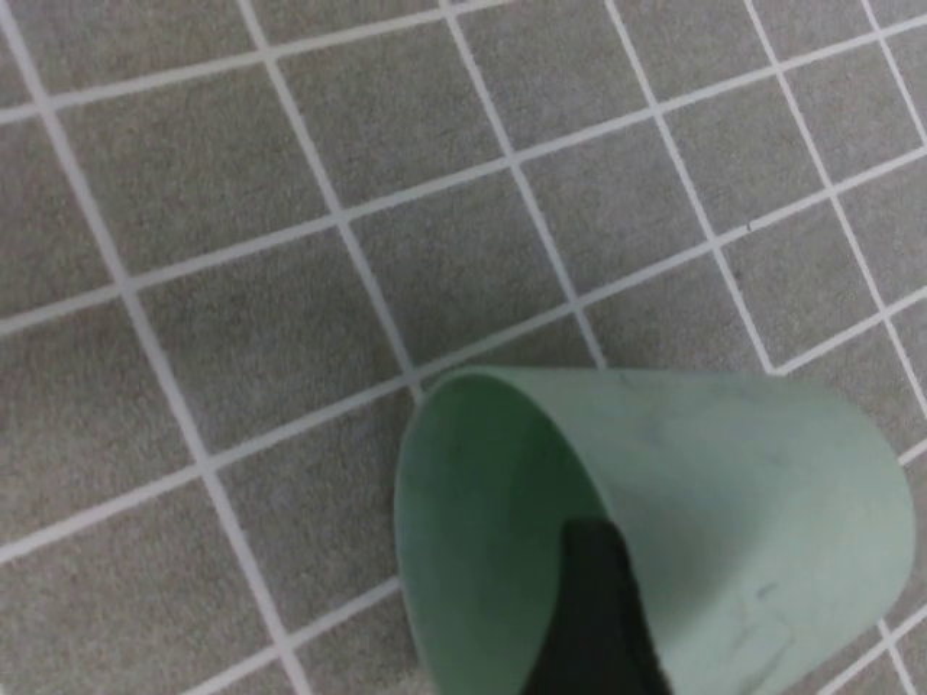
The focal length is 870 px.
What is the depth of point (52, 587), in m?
0.19
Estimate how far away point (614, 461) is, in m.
0.14
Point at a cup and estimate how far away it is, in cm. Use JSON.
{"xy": [724, 478], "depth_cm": 14.9}
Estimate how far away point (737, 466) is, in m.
0.15
